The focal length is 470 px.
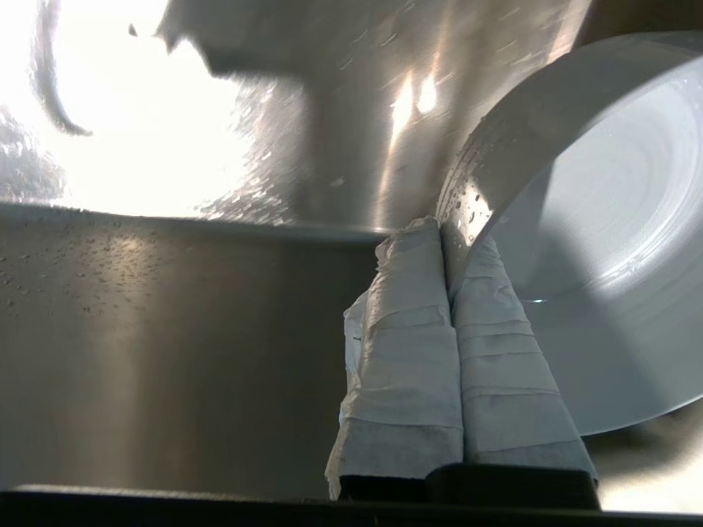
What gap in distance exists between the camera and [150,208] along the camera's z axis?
0.318 m

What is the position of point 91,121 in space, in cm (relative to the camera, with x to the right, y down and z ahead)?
(-14.6, -8.0, 27.9)

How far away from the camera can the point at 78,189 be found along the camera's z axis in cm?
29.8

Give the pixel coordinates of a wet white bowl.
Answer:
(656, 219)

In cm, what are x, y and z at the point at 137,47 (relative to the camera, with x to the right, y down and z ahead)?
(-11.8, -12.0, 27.1)

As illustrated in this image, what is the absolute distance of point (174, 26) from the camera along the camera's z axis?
26.9 cm

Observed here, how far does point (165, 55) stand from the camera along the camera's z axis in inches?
10.93

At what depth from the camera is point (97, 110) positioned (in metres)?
0.277

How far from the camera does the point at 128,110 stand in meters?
0.284

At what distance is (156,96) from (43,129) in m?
0.062

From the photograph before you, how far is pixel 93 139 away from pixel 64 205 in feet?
0.161

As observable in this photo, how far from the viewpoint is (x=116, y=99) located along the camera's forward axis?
0.278 meters

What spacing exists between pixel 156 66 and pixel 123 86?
21 millimetres

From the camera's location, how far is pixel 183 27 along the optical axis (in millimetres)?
271
